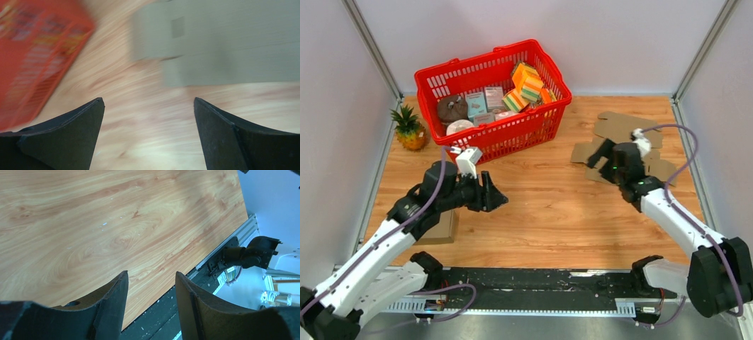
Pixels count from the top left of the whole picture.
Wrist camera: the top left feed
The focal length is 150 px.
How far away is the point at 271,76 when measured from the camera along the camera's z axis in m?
0.19

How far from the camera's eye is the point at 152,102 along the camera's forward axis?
274 mm

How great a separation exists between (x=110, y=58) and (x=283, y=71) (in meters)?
0.28

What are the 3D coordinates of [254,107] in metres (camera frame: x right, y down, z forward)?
(0.143, 0.031, 0.203)

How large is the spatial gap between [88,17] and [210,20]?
24.5 cm

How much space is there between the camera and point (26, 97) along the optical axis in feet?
1.14

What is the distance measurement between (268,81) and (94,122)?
215 mm

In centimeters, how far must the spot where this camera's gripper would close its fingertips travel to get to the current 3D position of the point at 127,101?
15.6

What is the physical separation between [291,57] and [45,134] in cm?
25.6

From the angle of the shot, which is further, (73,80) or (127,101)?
(73,80)

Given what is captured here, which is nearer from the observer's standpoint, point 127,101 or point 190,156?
point 190,156

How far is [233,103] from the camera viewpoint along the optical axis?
214 millimetres

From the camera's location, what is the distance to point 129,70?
0.29 m

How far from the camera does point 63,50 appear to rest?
31.3cm

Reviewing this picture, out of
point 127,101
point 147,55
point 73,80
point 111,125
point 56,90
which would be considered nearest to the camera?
point 147,55

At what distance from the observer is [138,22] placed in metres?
0.28

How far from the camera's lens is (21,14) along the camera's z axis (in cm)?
21.1

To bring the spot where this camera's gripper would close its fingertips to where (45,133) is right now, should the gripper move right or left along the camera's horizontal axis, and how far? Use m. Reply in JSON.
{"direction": "left", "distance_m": 0.041}

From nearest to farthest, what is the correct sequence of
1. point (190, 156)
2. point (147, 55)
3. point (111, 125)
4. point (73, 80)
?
point (190, 156)
point (147, 55)
point (111, 125)
point (73, 80)

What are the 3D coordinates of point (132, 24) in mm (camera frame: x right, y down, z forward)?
(-31, -114, 289)

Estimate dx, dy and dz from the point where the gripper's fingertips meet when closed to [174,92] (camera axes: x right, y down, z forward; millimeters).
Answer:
(49, -4, 105)

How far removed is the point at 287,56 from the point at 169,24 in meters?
0.17

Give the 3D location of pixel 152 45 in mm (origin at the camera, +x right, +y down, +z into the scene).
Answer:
(8, -69, 271)

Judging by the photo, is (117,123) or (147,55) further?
(117,123)

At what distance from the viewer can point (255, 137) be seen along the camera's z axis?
0.203ft

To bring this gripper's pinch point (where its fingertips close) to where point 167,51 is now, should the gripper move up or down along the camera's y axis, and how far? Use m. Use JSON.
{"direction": "up", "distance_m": 0.073}

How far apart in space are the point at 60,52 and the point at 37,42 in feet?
0.18
